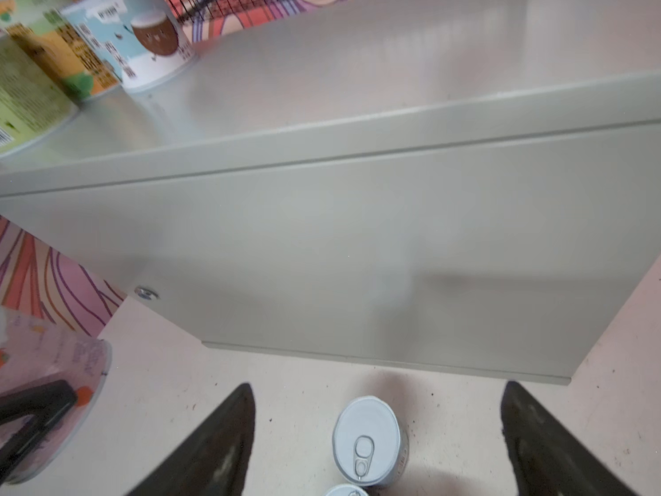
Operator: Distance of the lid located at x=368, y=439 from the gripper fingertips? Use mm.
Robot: 270 millimetres
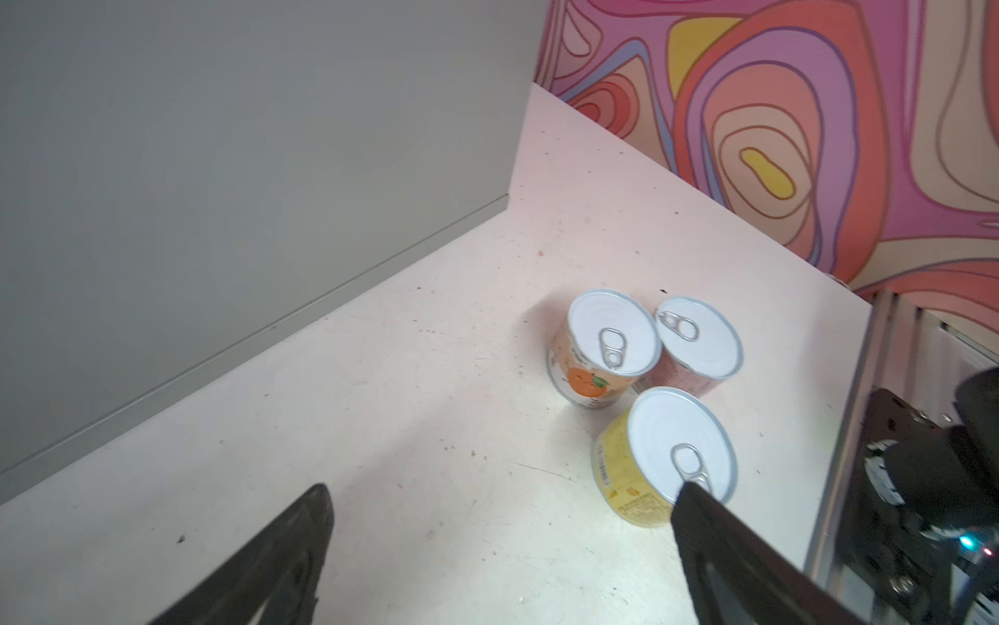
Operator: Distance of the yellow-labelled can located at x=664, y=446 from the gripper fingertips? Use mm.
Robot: 174 millimetres
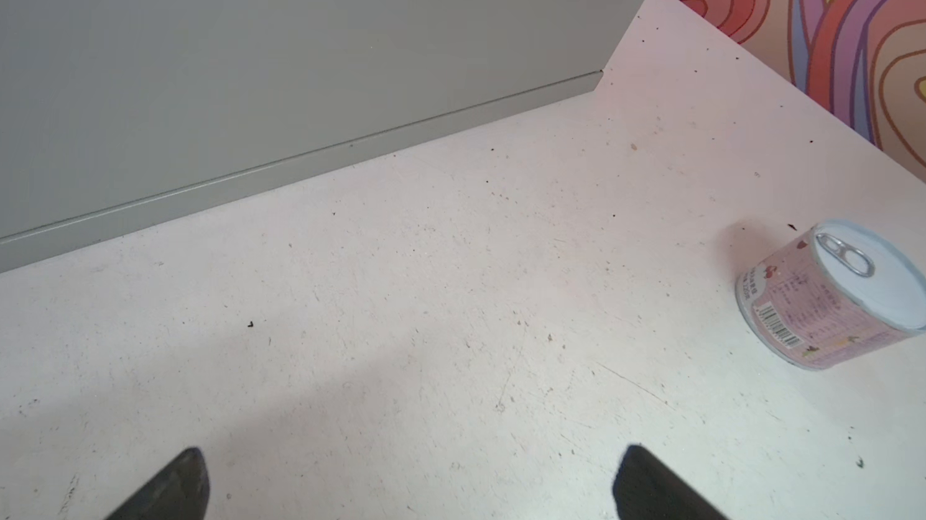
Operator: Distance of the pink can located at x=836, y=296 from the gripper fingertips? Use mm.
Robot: 292 millimetres
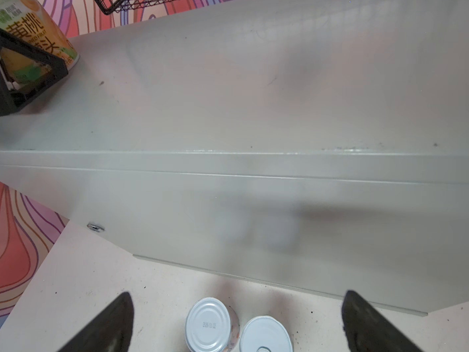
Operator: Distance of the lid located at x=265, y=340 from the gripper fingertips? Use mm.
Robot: 280 millimetres
